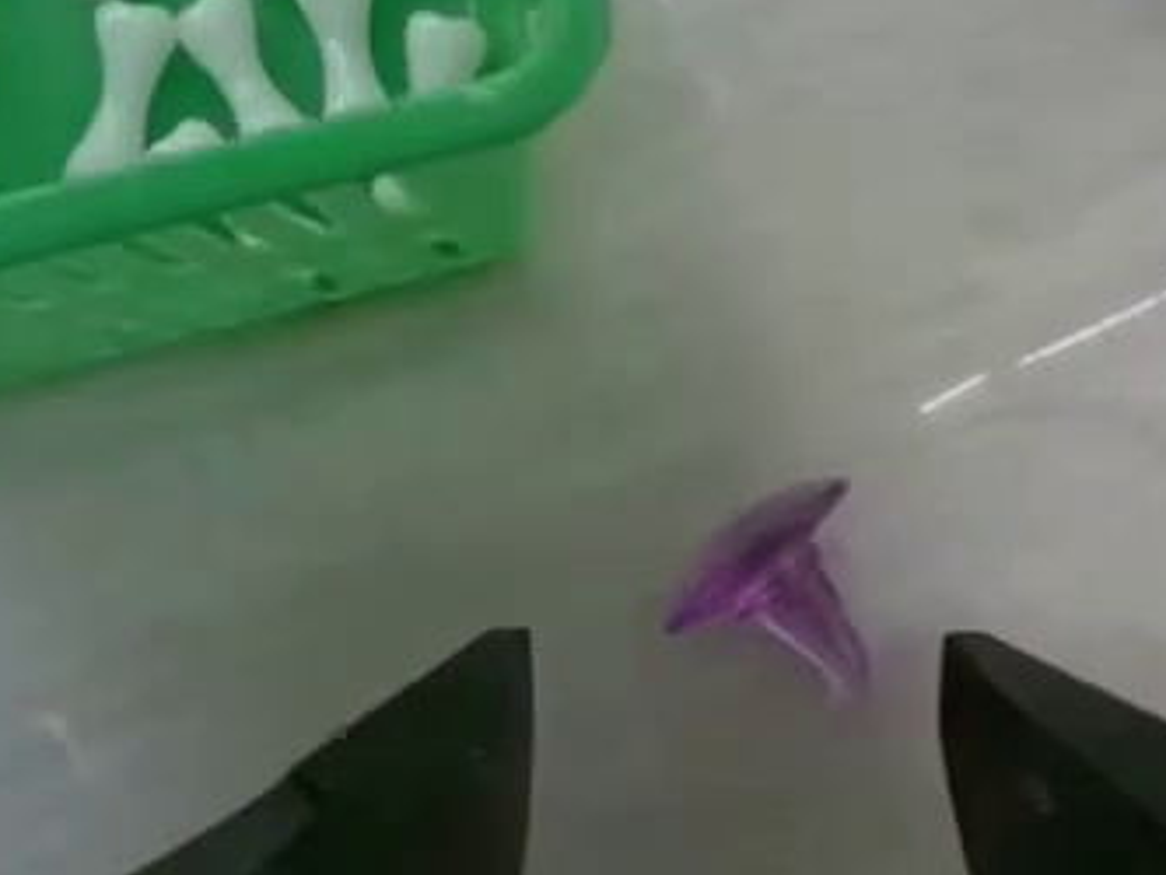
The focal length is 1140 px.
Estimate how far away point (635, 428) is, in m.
0.130
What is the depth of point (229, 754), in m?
0.127
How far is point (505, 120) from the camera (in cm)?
7.6
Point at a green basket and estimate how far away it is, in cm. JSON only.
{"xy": [36, 232], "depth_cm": 7.8}
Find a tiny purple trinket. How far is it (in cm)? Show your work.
Pixel: (768, 582)
Edges: (674, 604), (834, 588)
Apparent size = sqrt((834 - 674)^2 + (604 - 588)^2) = 161 px
Real size: about 1.8 cm
Distance from the camera = focal length * real size / apparent size = 1140 * 1.8 / 161 = 12.7 cm
